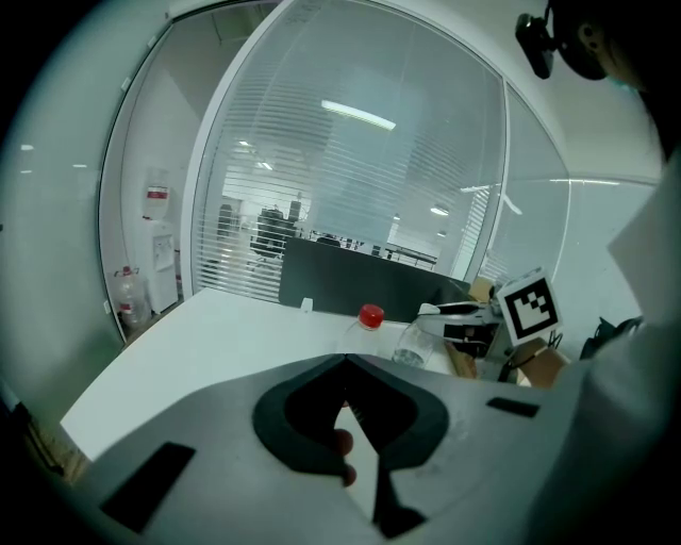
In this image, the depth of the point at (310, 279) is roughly 20.9 inches.
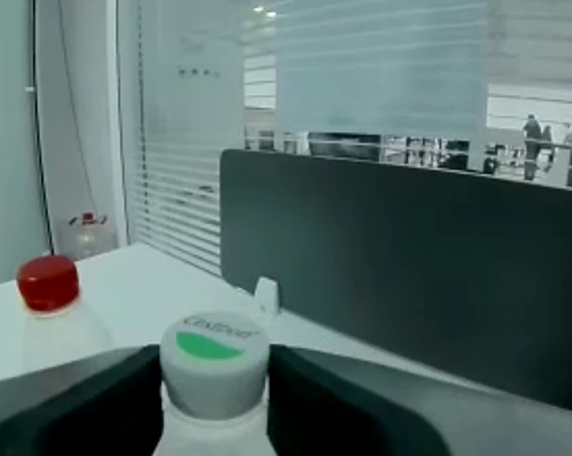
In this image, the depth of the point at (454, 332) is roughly 14.5 inches.
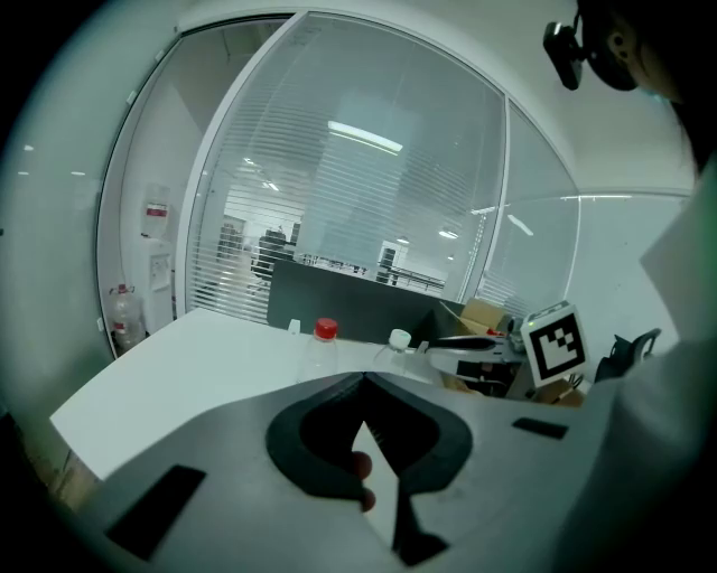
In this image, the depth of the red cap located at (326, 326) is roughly 9.1 inches.
